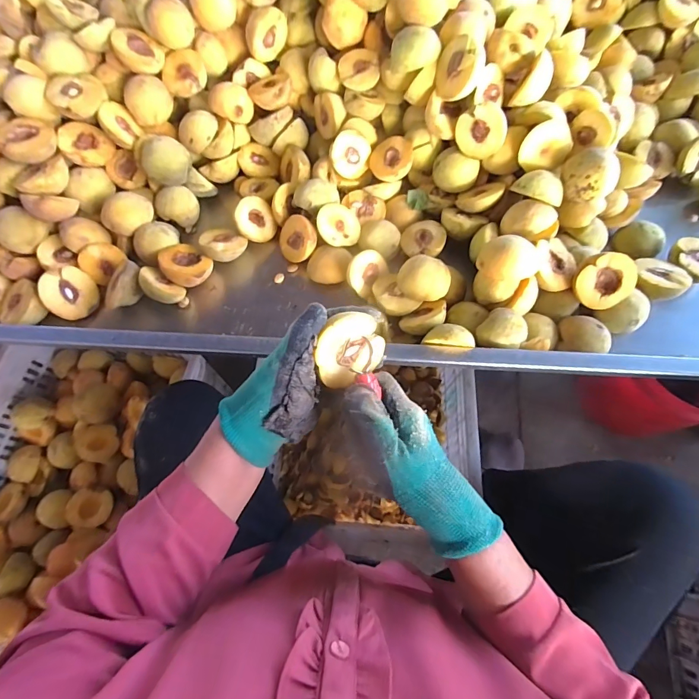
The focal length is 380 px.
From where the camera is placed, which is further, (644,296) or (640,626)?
(644,296)

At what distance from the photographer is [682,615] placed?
0.698 meters

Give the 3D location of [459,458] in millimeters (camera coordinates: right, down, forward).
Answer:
(178, 177, 620)

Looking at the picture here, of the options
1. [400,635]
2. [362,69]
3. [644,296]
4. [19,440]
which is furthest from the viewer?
[19,440]

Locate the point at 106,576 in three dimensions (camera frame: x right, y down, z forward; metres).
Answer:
(-0.186, 0.173, 0.293)

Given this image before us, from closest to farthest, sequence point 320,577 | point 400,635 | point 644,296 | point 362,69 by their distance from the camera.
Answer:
point 400,635 → point 320,577 → point 644,296 → point 362,69

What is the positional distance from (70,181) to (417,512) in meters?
0.650

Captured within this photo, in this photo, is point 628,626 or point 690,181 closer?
point 628,626

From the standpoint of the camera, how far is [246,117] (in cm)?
60.4

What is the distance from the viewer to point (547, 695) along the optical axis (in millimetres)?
258

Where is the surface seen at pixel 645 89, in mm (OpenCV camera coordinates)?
(489, -429, 634)

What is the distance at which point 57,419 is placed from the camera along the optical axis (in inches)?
29.32

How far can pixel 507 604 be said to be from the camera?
0.286 metres

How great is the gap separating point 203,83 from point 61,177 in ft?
0.840

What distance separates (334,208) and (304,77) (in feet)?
0.808

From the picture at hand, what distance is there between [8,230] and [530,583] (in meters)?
0.745

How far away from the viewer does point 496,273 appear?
1.536ft

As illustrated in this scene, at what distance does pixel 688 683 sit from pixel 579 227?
805 mm

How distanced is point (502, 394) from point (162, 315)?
28.32 inches

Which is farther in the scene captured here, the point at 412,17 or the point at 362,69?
the point at 362,69

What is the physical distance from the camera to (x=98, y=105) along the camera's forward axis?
1.848 ft

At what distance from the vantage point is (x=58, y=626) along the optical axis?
0.876 feet

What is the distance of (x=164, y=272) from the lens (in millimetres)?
533
